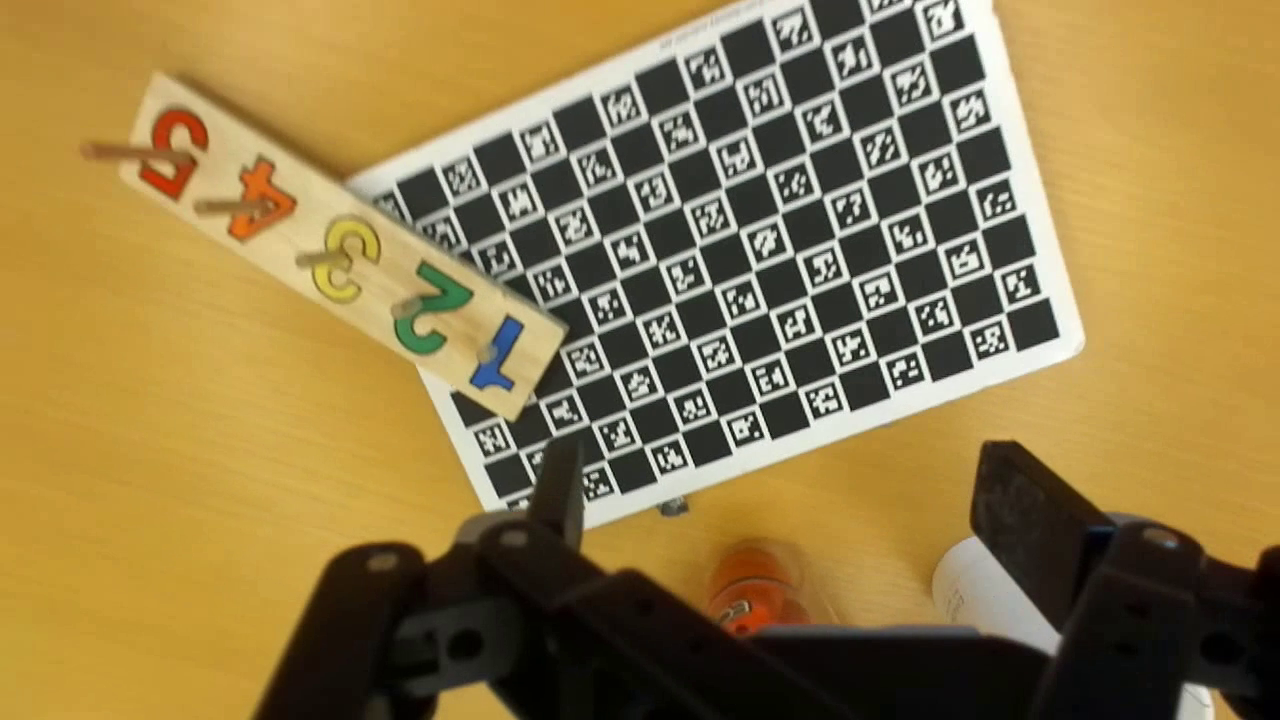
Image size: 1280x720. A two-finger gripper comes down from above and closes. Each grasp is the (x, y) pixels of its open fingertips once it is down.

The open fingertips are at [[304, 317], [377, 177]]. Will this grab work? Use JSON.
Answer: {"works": true}

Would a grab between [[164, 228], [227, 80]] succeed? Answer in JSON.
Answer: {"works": false, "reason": "off_balance"}

